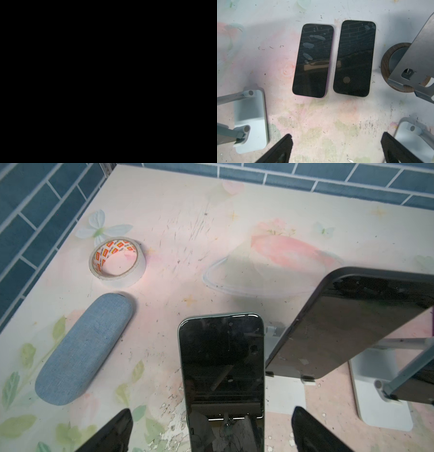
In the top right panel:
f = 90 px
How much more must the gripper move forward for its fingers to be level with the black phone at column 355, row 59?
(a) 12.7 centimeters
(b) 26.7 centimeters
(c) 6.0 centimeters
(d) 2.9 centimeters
a
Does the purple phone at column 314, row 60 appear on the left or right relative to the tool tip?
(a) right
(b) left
b
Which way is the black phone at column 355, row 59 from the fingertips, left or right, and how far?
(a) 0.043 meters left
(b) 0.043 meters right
b
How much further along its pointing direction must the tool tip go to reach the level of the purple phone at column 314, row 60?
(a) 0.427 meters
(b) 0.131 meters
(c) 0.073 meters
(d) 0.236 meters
b
